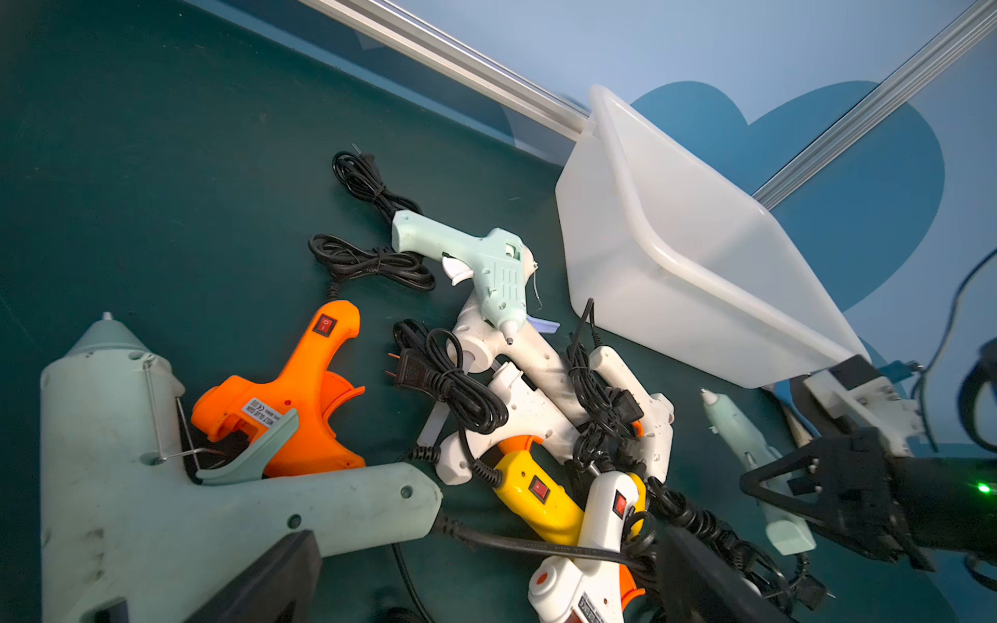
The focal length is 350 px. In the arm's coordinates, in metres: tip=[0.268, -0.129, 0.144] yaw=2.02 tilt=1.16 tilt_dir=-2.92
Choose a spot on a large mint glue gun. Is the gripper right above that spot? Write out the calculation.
Large mint glue gun: at (107, 458)
Going straight down, the gripper lands at: (383, 564)
Gap right in the picture ≈ -0.118 m
Gap up in the picture ≈ 0.026 m
Picture right, in the arm's axes = (cos(yaw), sin(yaw)) = (cos(2.02), sin(2.02)) = (-0.434, 0.901)
Picture up, in the arm's axes = (-sin(yaw), cos(yaw)) = (-0.901, -0.434)
Move = gap right × picture right + gap up × picture up = -0.118 × (-0.434, 0.901) + 0.026 × (-0.901, -0.434) = (0.028, -0.118) m
Goal = tip + move = (0.268, -0.129) + (0.028, -0.118) = (0.296, -0.247) m
Length of the move = √(0.028² + (-0.118)²) = 0.121 m
Lined up (within 0.02 m)? 0.121 ≥ 0.02, so no
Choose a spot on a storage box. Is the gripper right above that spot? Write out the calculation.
Storage box: at (674, 259)
Going straight down, the gripper lands at: (383, 564)
Gap right in the picture ≈ 0.163 m
Gap up in the picture ≈ 0.184 m
Picture right, in the arm's axes = (cos(yaw), sin(yaw)) = (cos(2.02), sin(2.02)) = (-0.434, 0.901)
Picture up, in the arm's axes = (-sin(yaw), cos(yaw)) = (-0.901, -0.434)
Move = gap right × picture right + gap up × picture up = 0.163 × (-0.434, 0.901) + 0.184 × (-0.901, -0.434) = (-0.237, 0.067) m
Goal = tip + move = (0.268, -0.129) + (-0.237, 0.067) = (0.031, -0.062) m
Length of the move = √((-0.237)² + 0.067²) = 0.246 m
Lined up (within 0.02 m)? 0.246 ≥ 0.02, so no
